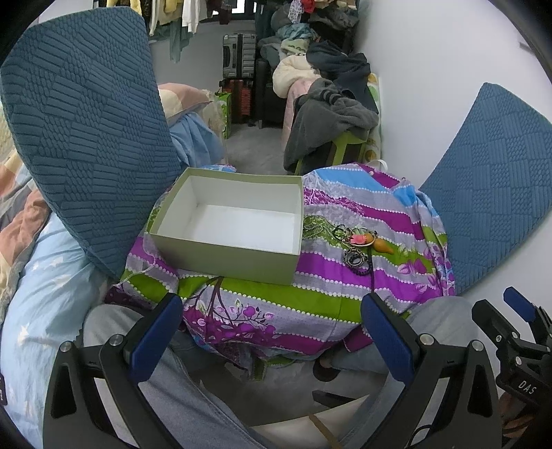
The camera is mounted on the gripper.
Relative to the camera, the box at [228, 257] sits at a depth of 0.326 m.
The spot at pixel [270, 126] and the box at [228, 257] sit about 1.698 m from each other.
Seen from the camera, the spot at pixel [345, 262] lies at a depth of 0.417 m.
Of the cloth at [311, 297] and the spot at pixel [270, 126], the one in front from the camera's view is the cloth at [311, 297].
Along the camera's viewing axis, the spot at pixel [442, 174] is 0.456 m out.
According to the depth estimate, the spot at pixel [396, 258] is 0.445 m from the camera.
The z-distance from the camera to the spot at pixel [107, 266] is 0.286 m.
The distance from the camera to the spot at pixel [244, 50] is 1.187 m.
